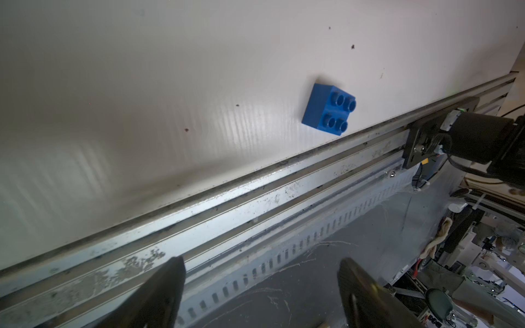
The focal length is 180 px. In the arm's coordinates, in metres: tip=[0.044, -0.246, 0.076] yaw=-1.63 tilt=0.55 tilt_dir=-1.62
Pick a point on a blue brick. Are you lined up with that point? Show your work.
Blue brick: at (330, 106)
Spot straight below the gripper: (219, 200)
Gap right in the image ≈ 0.089 m
Gap up in the image ≈ 0.061 m
Image right, in the arm's axes = (cos(yaw), sin(yaw)) = (cos(-1.63), sin(-1.63)) = (-0.059, -0.998)
Image up, in the arm's axes = (-sin(yaw), cos(yaw)) = (0.998, -0.059)
Move = gap right × image right + gap up × image up = 0.089 × (-0.059, -0.998) + 0.061 × (0.998, -0.059) = (0.056, -0.092) m
Goal = tip + move = (0.044, -0.246) + (0.056, -0.092) = (0.100, -0.338) m
Distance to move = √(0.056² + (-0.092)²) = 0.108 m
Lined up (within 0.02 m)? 0.108 ≥ 0.02, so no
